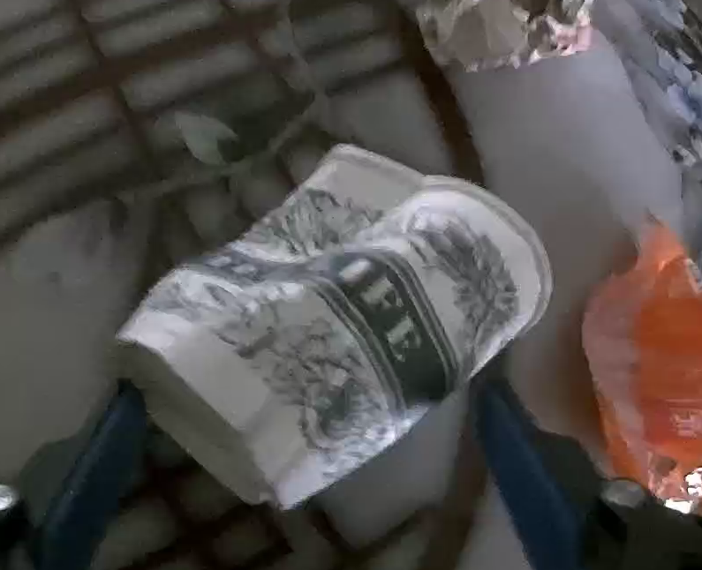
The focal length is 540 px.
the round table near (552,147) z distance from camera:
192 mm
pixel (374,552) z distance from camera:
135 mm
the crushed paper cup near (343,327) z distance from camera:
105 mm
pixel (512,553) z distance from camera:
145 mm
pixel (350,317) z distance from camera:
106 mm
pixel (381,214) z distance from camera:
128 mm
